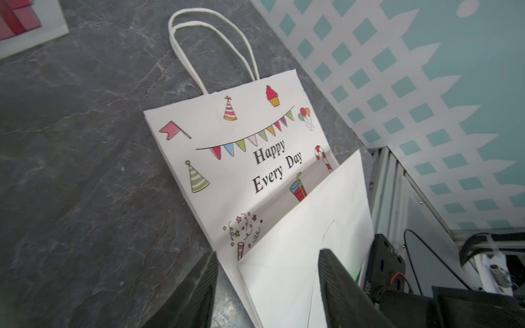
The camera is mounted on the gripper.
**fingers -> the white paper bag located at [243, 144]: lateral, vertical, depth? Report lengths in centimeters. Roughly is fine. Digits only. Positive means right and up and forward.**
-2, +1, +13

